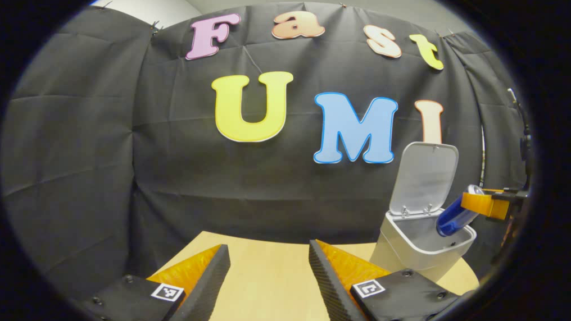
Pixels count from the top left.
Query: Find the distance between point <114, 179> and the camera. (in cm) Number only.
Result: 59.3
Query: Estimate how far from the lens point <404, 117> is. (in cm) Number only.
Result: 70.8
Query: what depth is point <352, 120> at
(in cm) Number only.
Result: 73.0
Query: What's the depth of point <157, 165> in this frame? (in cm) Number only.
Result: 78.6
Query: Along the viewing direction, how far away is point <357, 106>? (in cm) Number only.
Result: 72.1
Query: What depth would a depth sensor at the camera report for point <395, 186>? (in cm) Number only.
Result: 39.1
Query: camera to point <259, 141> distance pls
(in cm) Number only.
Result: 75.8
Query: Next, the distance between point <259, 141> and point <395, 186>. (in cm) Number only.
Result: 56.0
